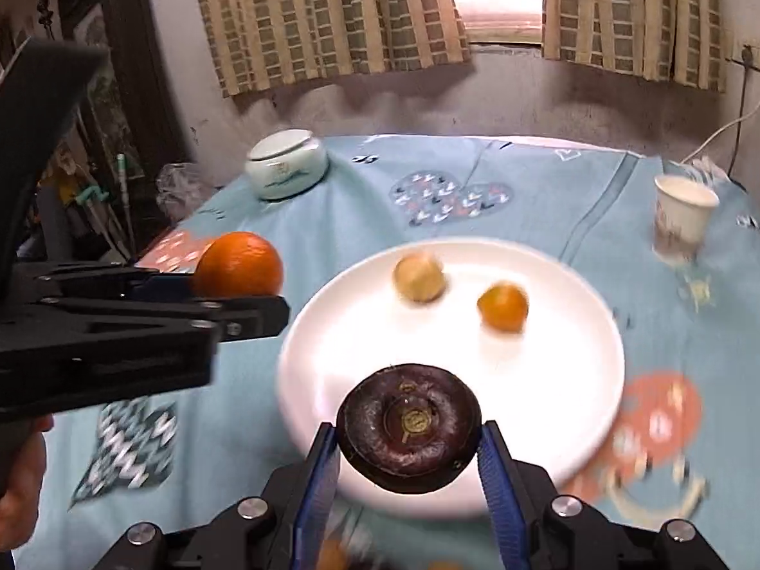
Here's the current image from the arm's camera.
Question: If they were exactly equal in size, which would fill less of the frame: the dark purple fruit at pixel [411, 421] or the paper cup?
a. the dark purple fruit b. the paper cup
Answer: b

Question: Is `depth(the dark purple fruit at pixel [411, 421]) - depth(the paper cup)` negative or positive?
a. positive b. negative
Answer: b

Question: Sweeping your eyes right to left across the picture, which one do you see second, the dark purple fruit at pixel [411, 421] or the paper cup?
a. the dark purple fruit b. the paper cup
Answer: a

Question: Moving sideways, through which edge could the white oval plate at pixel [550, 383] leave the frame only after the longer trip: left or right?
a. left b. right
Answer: a

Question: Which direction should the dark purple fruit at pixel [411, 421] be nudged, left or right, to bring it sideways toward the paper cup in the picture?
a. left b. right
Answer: b

